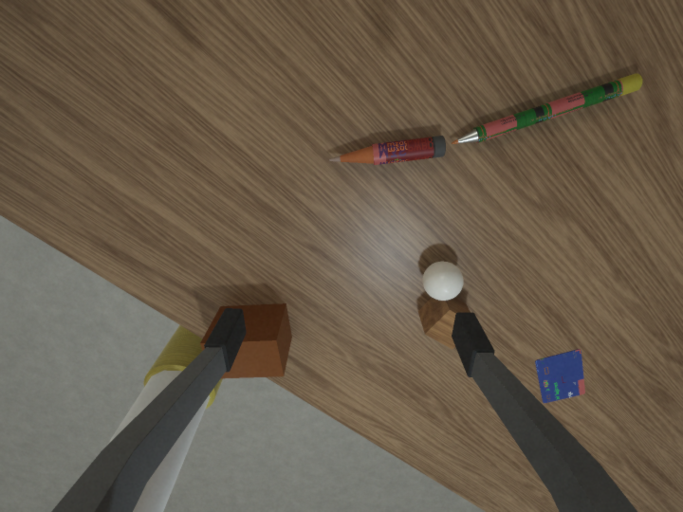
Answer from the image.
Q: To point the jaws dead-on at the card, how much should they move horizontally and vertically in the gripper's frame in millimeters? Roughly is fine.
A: Right by 274 mm, down by 225 mm
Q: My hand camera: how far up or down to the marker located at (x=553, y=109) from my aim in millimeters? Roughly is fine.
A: Up by 90 mm
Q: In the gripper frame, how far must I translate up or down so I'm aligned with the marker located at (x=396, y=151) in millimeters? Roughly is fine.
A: Up by 58 mm
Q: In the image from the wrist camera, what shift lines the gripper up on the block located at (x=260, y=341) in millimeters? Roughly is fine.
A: Left by 87 mm, down by 118 mm
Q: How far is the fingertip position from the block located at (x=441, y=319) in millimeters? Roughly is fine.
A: About 201 mm
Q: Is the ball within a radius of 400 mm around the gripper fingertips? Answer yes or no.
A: Yes
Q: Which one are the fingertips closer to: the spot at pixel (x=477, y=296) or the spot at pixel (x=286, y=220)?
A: The spot at pixel (x=286, y=220)
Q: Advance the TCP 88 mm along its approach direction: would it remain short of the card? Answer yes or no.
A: Yes
